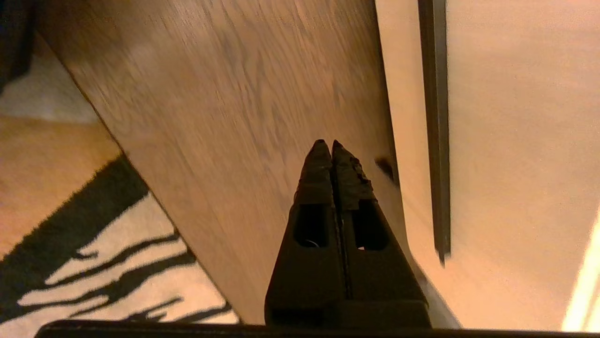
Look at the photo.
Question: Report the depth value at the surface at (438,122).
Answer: Around 0.301 m

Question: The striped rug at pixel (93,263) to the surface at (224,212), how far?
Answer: Around 0.277 m

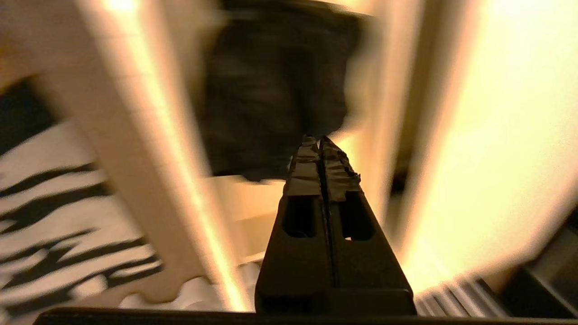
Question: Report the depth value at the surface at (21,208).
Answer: Around 0.573 m

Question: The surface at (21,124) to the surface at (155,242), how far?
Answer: Around 0.381 m

